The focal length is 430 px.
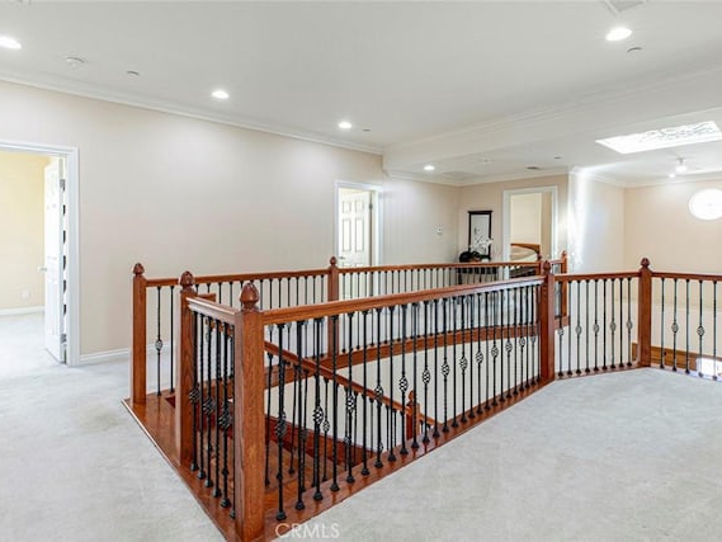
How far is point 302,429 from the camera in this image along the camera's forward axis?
88.7 inches

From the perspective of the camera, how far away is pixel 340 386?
465 cm

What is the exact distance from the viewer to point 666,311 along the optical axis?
8370 mm

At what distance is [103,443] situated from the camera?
265 cm

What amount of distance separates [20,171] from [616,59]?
27.5 feet

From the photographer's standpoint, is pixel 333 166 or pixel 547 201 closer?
pixel 333 166

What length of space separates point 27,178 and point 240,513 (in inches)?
302

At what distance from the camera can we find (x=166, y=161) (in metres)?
4.78

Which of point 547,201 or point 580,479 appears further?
point 547,201

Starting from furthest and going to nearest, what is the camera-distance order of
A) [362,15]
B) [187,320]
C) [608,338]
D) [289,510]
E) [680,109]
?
[608,338]
[680,109]
[362,15]
[187,320]
[289,510]

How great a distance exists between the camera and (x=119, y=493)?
2.14 meters

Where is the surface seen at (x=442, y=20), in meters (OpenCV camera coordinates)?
(0.57, -1.75, 2.99)

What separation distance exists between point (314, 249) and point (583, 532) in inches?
190

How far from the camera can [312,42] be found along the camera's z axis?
3.34 metres

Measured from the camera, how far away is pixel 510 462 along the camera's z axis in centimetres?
236

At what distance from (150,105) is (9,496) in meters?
3.84

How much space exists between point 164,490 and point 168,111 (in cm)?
402

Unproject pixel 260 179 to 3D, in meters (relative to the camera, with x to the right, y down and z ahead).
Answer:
(-1.28, -1.17, 5.54)

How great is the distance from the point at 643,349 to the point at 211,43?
4.86m

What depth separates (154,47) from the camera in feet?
11.3

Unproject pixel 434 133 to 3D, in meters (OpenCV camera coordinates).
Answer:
(1.05, -1.95, 6.08)

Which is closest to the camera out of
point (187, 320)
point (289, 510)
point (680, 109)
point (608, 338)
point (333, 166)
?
point (289, 510)

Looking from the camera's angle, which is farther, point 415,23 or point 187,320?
point 415,23
